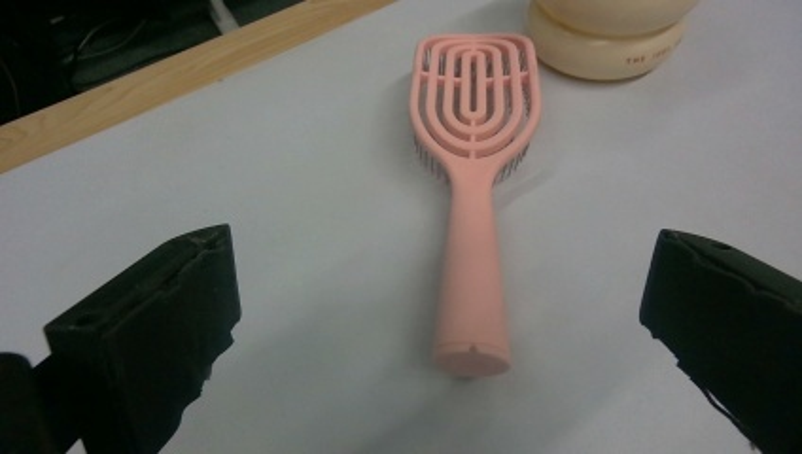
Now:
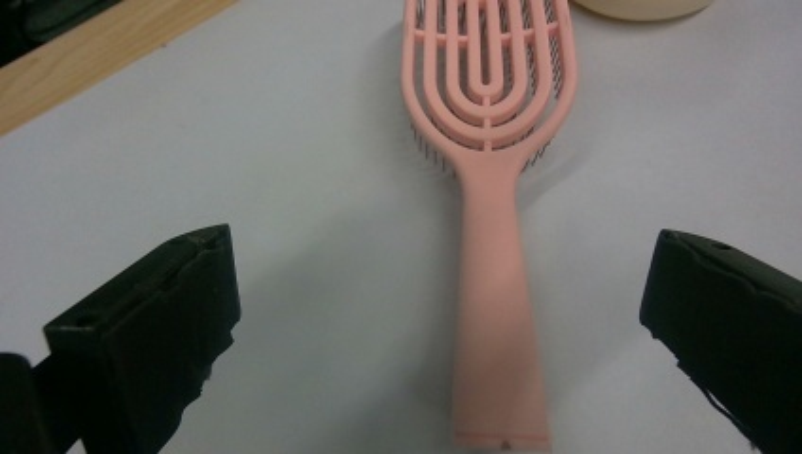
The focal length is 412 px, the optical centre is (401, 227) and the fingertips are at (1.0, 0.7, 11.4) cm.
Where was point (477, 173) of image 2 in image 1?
[463, 174]
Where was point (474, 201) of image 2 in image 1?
[459, 197]
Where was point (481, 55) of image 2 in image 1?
[470, 91]
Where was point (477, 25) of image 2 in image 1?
[469, 72]
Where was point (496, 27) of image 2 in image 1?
[483, 73]
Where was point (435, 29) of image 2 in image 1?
[437, 72]
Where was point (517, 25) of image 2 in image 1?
[498, 73]
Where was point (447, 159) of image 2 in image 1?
[441, 164]
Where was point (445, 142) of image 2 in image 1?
[440, 151]
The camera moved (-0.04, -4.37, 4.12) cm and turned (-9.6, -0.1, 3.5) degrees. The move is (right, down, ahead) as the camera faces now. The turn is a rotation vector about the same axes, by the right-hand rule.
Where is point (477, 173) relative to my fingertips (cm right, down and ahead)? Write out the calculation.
Match in image 1: (463, 174)
Lens distortion: small
Without the rotation = (463, 174) rotated by (9.6, 0.1, -3.5) degrees = (460, 98)
Disparity in y = 98 − 173 = -75 px
Pixels from centre = 98 − 227 = -129 px
Depth = (focal length × move down − pixels from centre × move ahead) ÷ disparity = (412 × (-4.37) − (-129) × 4.12) ÷ (-75) = (-1800.44 − (-531.48)) ÷ (-75) = -1268.96 ÷ (-75) = 16.9 cm
Right of the camera = (x − centre x) × depth ÷ focal length = (477 − 401) × 16.9 ÷ 412 = 3.1 cm
Down from the camera = (y − centre y) × depth ÷ focal length = (173 − 227) × 16.9 ÷ 412 = -2.2 cm
From the fingertips = (right, down, depth) − fingertips = (3.1, -2.2, 16.9) − (1.0, 0.7, 11.4) = (2.1, -2.9, 5.5) cm
Between the fingers? no
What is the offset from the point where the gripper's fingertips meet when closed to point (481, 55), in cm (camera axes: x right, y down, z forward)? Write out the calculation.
Match in image 1: (470, 91)
Lens distortion: small
Without the rotation = (470, 91) rotated by (9.6, 0.1, -3.5) degrees = (465, 5)
Disparity in y = 5 − 55 = -50 px
Pixels from centre = 5 − 227 = -222 px
Depth = (focal length × move down − pixels from centre × move ahead) ÷ disparity = (412 × (-4.37) − (-222) × 4.12) ÷ (-50) = (-1800.44 − (-914.64)) ÷ (-50) = -885.8 ÷ (-50) = 17.7 cm
Right of the camera = (x − centre x) × depth ÷ focal length = (481 − 401) × 17.7 ÷ 412 = 3.4 cm
Down from the camera = (y − centre y) × depth ÷ focal length = (55 − 227) × 17.7 ÷ 412 = -7.4 cm
From the fingertips = (right, down, depth) − fingertips = (3.4, -7.4, 17.7) − (1.0, 0.7, 11.4) = (2.4, -8.1, 6.3) cm
Between the fingers? no
